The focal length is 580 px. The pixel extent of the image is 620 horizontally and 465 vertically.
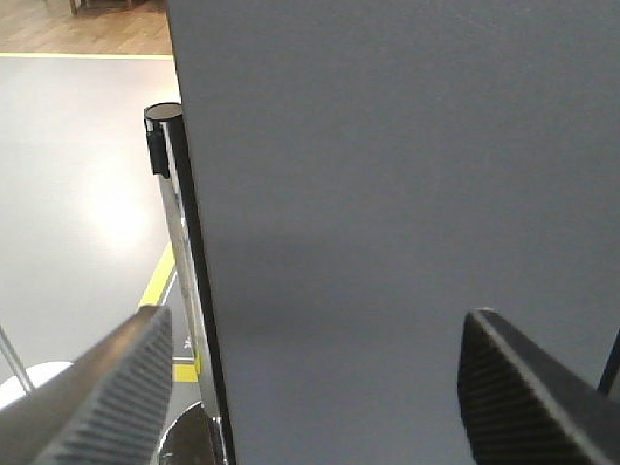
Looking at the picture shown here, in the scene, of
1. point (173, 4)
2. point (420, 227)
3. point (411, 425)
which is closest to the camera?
point (173, 4)

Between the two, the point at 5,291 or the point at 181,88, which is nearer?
the point at 181,88

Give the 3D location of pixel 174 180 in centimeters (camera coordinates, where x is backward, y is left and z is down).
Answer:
(-91.1, 21.2, -8.2)

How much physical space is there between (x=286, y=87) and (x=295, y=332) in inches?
9.71

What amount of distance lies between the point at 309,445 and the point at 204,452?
0.786m

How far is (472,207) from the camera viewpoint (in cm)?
45.8

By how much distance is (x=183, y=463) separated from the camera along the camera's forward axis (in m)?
1.345

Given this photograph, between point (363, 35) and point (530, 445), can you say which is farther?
point (363, 35)

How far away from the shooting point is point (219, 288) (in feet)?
1.738

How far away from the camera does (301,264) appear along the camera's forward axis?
1.654 ft

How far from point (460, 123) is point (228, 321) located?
0.283 metres

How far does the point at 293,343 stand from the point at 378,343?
0.269 ft

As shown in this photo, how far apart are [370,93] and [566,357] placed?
326mm

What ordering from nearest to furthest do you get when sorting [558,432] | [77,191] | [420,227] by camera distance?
[558,432], [420,227], [77,191]

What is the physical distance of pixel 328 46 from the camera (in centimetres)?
38.9

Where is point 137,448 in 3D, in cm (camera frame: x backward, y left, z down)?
(-10.1, 2.9, 3.6)

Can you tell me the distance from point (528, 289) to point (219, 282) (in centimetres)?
27.2

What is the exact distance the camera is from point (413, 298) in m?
0.519

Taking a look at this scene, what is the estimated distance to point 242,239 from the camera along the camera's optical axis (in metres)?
0.492

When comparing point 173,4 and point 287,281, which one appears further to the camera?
point 287,281

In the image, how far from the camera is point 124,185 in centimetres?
239.3

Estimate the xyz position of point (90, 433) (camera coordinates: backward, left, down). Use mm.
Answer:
(-80, 29, 27)

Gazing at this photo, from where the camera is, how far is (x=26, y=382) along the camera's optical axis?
56.09 inches
